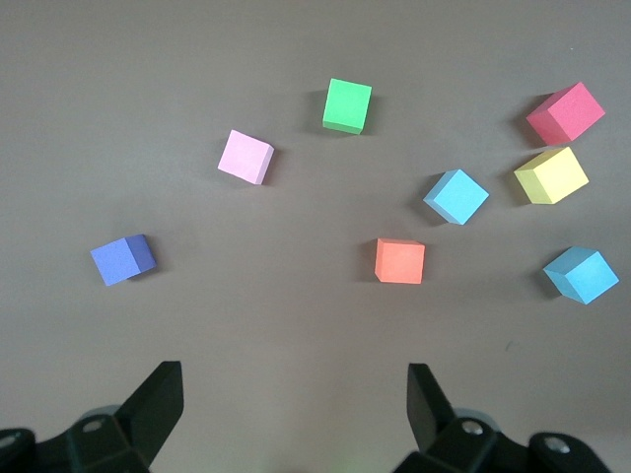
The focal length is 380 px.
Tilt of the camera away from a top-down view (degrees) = 7°
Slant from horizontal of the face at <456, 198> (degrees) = 2°
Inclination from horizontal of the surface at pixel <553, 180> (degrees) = 1°
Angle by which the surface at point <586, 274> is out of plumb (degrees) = 88°
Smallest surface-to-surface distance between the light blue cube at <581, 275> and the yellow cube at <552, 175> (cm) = 9.4 cm
